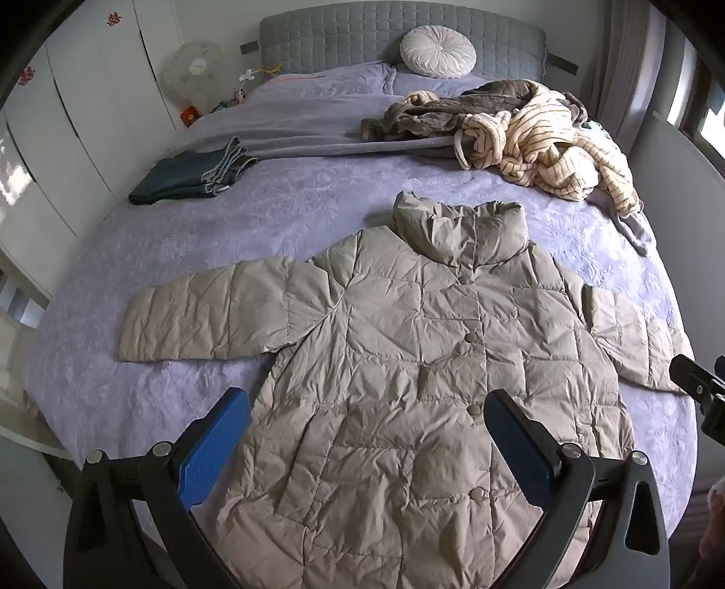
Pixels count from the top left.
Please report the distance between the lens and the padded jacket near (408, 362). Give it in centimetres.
25.1
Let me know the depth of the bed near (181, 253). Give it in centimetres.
47.5
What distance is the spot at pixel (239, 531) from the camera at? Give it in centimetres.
20.1
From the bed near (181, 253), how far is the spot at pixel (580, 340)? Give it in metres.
0.675
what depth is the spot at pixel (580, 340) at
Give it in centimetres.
24.7
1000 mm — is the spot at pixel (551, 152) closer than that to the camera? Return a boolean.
True
